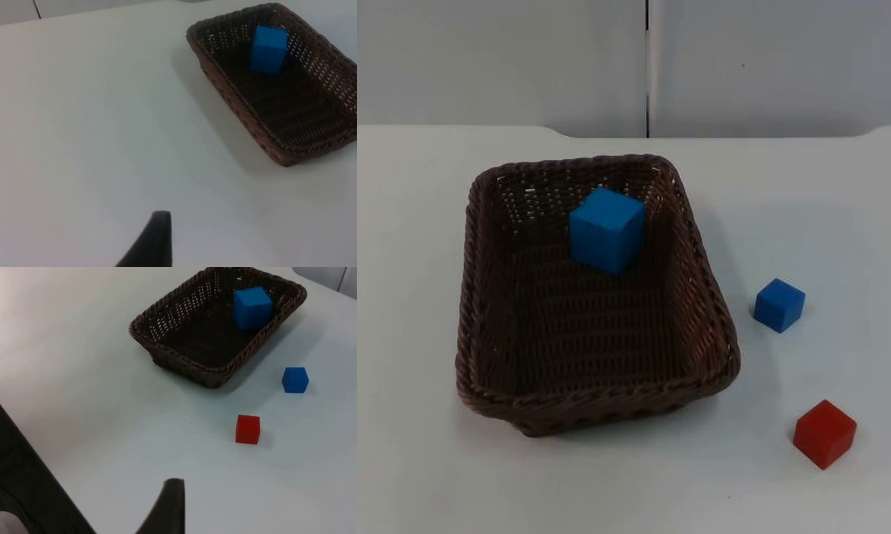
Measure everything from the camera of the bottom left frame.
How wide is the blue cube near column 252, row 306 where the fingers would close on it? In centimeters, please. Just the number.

7.0

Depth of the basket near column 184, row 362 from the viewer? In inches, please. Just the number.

19.0

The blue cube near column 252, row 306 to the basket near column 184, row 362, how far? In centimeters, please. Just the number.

18.4

